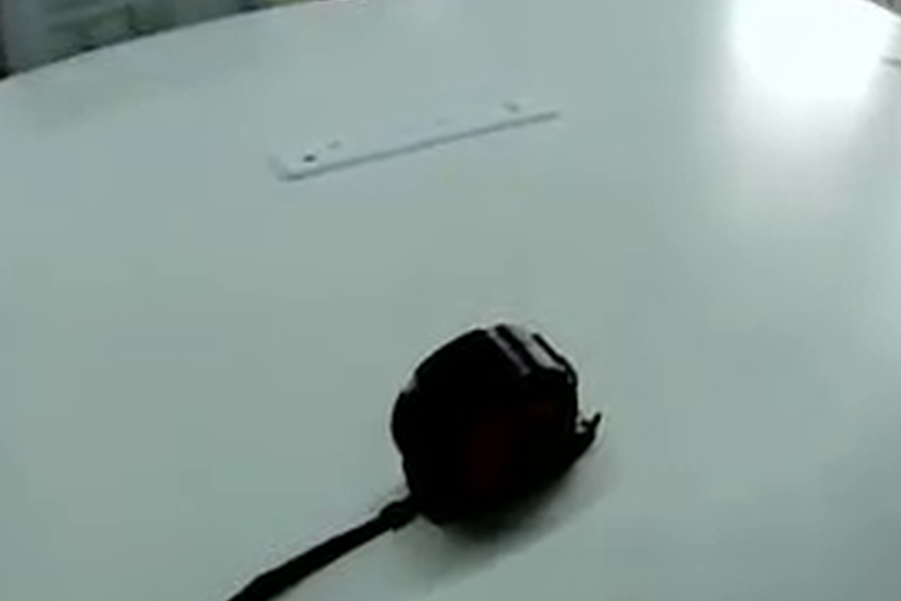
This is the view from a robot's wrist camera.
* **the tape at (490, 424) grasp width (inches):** 4
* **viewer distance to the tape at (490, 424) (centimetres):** 30
